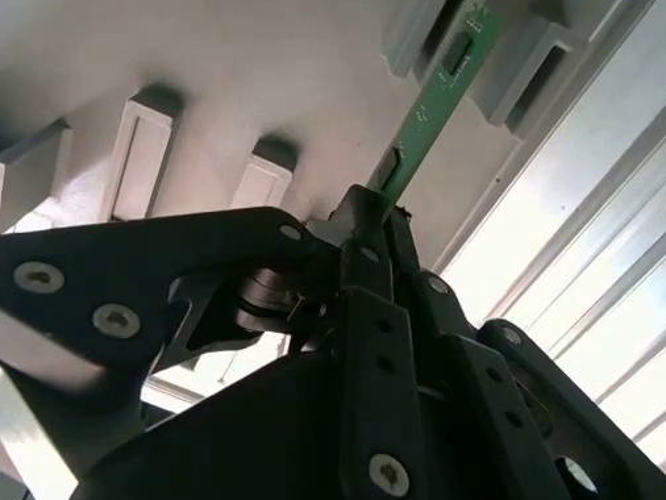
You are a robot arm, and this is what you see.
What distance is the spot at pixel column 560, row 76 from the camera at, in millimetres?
162 millimetres, roughly.
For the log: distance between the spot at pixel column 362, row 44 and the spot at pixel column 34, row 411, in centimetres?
My estimate is 15.5 centimetres.
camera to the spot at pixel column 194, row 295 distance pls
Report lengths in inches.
3.9 inches, roughly.
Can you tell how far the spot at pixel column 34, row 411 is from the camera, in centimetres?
I'd say 6.8 centimetres.
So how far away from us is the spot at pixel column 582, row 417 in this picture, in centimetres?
Roughly 10.4 centimetres from the viewpoint.
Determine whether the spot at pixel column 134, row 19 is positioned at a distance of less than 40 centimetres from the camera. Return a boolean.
true
